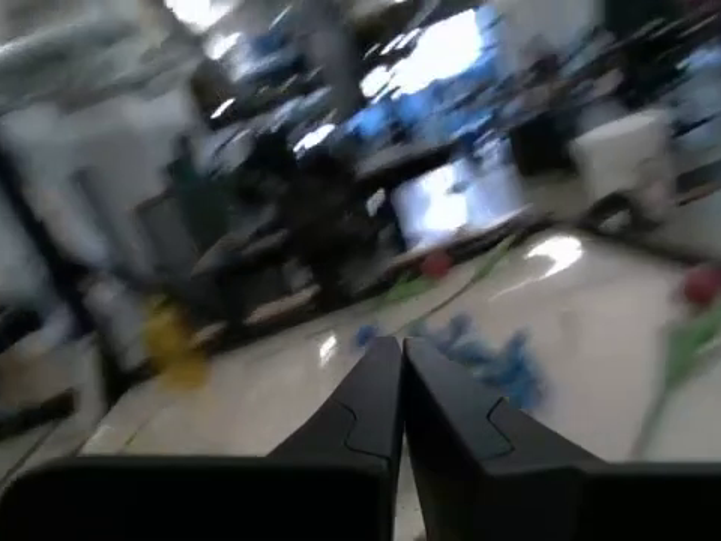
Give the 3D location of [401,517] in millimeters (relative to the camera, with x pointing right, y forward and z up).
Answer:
(27, 315, -160)

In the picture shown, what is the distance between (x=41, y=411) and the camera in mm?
759

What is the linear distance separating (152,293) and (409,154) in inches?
29.88

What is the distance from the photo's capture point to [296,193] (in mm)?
613

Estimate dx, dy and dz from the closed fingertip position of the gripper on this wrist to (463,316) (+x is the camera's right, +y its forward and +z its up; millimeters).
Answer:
(113, 477, -36)

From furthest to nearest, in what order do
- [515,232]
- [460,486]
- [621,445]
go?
[515,232] → [621,445] → [460,486]

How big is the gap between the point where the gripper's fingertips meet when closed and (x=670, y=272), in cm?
50.7

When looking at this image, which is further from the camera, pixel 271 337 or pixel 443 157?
pixel 443 157

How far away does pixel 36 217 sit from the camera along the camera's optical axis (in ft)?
2.23

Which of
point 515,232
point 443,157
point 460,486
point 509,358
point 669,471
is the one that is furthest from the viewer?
point 443,157

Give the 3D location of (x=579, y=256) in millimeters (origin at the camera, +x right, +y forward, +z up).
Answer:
(283, 632, 18)

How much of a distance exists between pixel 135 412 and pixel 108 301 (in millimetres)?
184

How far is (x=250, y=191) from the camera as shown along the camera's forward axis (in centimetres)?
60.4

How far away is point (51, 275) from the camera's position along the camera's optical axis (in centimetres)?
69.3

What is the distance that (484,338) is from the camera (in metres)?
0.52

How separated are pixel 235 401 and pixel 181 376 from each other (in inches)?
5.23

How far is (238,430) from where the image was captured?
0.51 m

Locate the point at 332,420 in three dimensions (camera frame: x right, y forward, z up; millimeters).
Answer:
(-4, 67, -21)

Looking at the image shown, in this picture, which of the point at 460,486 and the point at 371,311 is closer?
the point at 460,486

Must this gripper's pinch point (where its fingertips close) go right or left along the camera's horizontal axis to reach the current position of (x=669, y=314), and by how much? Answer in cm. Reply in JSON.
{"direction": "right", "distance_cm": 26.6}

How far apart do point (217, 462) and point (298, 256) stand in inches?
29.02

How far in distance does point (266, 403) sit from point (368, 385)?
0.49 m

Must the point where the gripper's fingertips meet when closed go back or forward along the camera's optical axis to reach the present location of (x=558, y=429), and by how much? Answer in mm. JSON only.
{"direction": "forward", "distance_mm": 239}

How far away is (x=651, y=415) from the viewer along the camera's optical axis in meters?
0.33

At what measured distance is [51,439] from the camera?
670mm

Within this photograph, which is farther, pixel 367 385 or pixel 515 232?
pixel 515 232

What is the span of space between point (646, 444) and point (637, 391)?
58 mm
